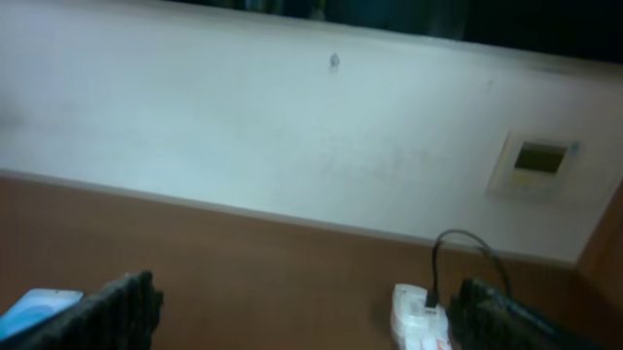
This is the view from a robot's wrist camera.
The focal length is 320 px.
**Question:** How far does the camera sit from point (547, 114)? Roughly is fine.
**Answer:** 0.56 meters

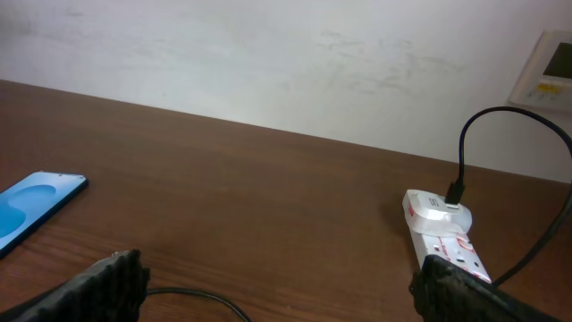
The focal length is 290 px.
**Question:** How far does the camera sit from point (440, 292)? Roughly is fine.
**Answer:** 0.08 meters

